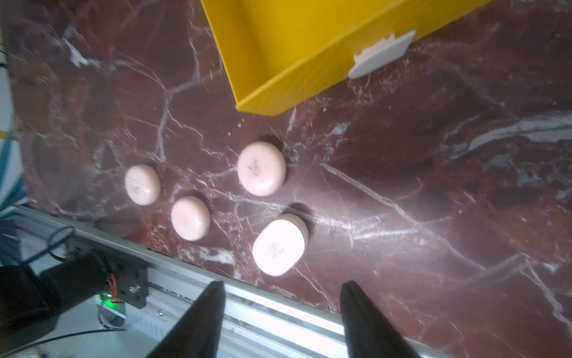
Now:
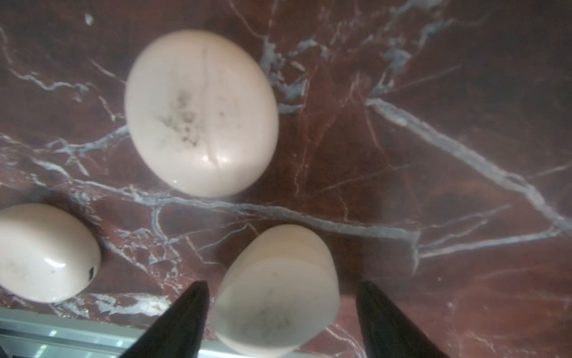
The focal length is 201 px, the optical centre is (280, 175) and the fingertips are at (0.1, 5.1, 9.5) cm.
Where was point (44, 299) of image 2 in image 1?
[187, 238]
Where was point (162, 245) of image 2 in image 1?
[236, 221]
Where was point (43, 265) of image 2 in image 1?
[193, 221]
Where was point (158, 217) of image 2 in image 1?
[237, 207]
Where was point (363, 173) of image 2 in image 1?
[321, 193]
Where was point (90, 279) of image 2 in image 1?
[205, 233]
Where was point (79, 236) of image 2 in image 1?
[205, 212]
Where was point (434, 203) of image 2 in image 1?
[353, 209]
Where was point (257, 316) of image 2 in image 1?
[271, 246]
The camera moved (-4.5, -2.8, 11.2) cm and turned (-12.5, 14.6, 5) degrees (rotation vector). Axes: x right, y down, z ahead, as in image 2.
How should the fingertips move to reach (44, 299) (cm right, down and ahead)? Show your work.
Same point in image 1: (187, 238)
Lens distortion: small
Corrected for the turn = (187, 238) rotated by (12.5, -14.6, -5) degrees = (127, 209)
Shift in y = 209 - 299 = -90 px
Pixels from centre = 209 - 175 = 34 px
Depth = (focal length × move down - pixels from centre × move ahead) / shift = (201 × (-2.8) - 34 × 11.2) / (-90) = (-562.8 - 380.8) / (-90) = -943.6 / (-90) = 10.5 cm
Right of the camera ≈ -12.4 cm
Down from the camera ≈ 6.0 cm
Offset = (right, down, depth) - fingertips = (-12.4, 6.0, 10.5) - (0.1, 5.1, 9.5) = (-12.5, 0.9, 1.0) cm
Would the fingertips close on that exact spot? no
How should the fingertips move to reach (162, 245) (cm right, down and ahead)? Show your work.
Same point in image 1: (236, 221)
Lens distortion: small
Corrected for the turn = (236, 221) rotated by (12.5, -14.6, -5) degrees = (183, 184)
Shift in y = 184 - 245 = -61 px
Pixels from centre = 184 - 175 = 9 px
Depth = (focal length × move down - pixels from centre × move ahead) / shift = (201 × (-2.8) - 9 × 11.2) / (-61) = (-562.8 - 100.8) / (-61) = -663.6 / (-61) = 10.9 cm
Right of the camera ≈ -6.4 cm
Down from the camera ≈ 3.5 cm
Offset = (right, down, depth) - fingertips = (-6.4, 3.5, 10.9) - (0.1, 5.1, 9.5) = (-6.5, -1.6, 1.4) cm
Would the fingertips close on that exact spot? no
